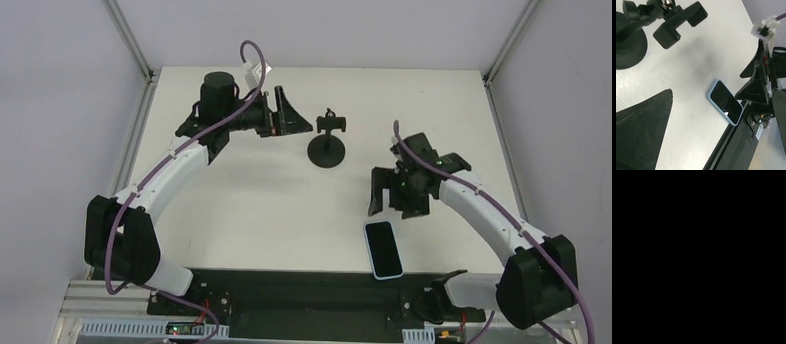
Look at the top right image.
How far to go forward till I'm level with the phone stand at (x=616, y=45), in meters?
Roughly 0.149 m ahead of the tips.
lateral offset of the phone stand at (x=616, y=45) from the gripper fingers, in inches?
7.7 in left, approximately.
